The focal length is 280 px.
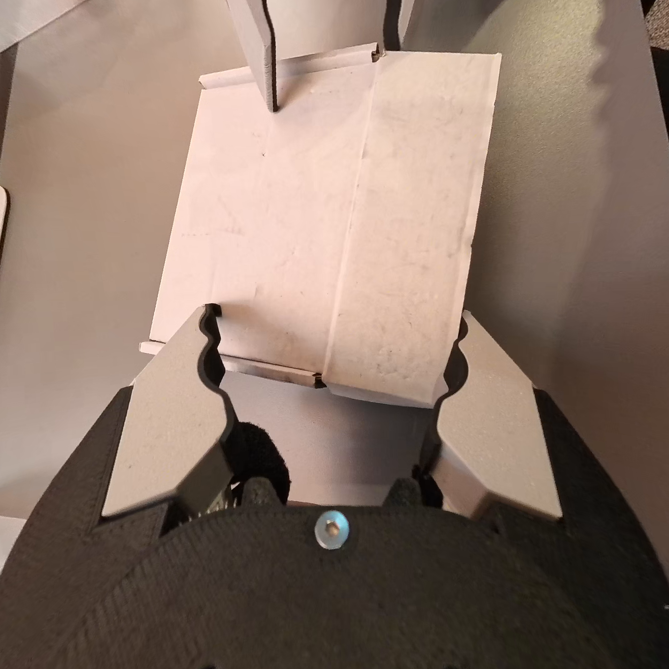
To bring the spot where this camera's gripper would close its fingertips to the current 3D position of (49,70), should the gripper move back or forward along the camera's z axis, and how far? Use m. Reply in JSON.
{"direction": "forward", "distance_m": 0.163}

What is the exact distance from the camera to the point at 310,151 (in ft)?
0.44

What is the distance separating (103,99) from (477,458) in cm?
42.5

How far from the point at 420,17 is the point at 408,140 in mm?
136

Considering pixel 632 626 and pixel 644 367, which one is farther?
pixel 644 367

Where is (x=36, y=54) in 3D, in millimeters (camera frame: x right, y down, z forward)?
(-349, -328, 329)

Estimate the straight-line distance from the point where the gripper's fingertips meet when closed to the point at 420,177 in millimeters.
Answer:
71

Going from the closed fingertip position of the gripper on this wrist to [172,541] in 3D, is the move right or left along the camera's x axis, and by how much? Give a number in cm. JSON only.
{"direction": "left", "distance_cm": 2.8}

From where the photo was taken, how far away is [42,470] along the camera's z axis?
241mm

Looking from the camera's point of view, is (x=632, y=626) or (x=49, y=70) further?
(x=49, y=70)

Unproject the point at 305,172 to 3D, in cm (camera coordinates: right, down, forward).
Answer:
(-1.4, -7.7, 13.3)

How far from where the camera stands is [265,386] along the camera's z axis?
0.18 meters

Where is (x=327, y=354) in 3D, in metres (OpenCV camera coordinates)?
(-0.003, 0.009, 0.120)

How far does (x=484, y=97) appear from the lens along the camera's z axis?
0.382 feet

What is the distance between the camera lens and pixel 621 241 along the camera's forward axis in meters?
0.13

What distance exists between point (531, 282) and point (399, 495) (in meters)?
0.14

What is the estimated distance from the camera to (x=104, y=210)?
0.841ft

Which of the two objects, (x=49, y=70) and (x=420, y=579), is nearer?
(x=420, y=579)

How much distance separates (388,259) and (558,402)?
106 mm

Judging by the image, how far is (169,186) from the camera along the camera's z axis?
23.4 centimetres

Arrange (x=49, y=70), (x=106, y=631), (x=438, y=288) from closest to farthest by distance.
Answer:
(x=106, y=631)
(x=438, y=288)
(x=49, y=70)

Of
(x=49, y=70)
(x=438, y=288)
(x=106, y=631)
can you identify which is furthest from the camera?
(x=49, y=70)

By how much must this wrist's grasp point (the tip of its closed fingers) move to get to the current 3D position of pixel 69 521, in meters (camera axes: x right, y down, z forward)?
(-0.051, 0.051, -0.098)

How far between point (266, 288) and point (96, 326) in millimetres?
205

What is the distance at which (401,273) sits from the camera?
11.6cm

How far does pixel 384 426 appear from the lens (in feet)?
0.52
